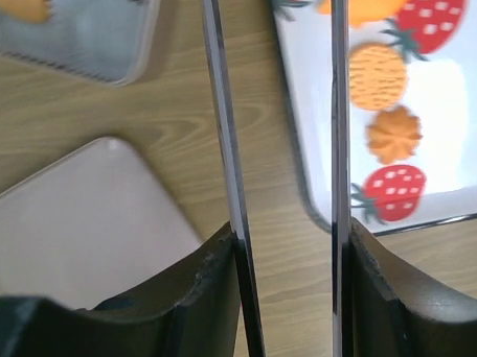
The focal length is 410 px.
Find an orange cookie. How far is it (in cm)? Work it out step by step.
Location: (379, 74)
Opposite edges: (378, 43), (378, 111)
Size in pixels = 111 - 43 = 68 px
Physical size ~ 4.8 cm
Distance = focal length * physical size / size in pixels = 410 * 4.8 / 68 = 28.9 cm
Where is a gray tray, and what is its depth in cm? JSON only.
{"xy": [116, 70], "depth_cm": 27.6}
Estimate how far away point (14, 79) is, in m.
0.303
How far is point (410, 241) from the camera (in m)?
0.352
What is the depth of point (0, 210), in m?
0.330
